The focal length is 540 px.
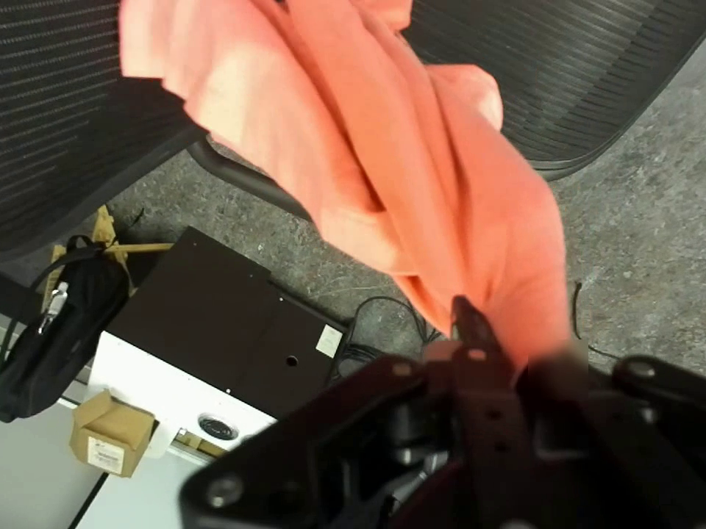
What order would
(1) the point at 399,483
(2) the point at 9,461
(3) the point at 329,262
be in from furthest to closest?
(2) the point at 9,461 > (3) the point at 329,262 > (1) the point at 399,483

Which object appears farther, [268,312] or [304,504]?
[268,312]

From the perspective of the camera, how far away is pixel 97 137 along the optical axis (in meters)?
0.46

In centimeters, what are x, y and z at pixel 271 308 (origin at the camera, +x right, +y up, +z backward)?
(-25.1, -13.4, -167.0)

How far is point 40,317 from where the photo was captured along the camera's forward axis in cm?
144.5

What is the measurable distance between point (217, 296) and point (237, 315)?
0.279 feet

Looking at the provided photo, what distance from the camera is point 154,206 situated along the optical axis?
1705 mm

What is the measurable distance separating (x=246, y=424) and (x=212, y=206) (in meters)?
0.64

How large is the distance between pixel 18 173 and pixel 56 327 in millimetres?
1164

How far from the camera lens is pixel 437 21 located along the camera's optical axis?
2.189 feet

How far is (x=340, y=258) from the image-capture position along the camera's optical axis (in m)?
1.63

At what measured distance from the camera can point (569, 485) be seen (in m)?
0.09

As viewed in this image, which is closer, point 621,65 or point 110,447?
point 621,65

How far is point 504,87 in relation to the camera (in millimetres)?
693

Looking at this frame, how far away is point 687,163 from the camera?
43.34 inches

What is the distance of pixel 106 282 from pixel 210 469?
1660 mm

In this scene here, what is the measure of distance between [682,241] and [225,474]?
1.37m

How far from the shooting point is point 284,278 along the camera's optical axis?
1755 millimetres

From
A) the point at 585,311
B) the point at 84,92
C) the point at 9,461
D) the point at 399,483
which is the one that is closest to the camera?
the point at 399,483

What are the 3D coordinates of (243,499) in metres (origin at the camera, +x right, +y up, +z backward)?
(-0.017, -0.037, -0.085)

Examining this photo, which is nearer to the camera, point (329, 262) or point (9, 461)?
point (329, 262)

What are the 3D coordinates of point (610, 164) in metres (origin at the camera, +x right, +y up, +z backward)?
(0.561, 0.219, -1.153)

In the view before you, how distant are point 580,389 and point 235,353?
1468 millimetres
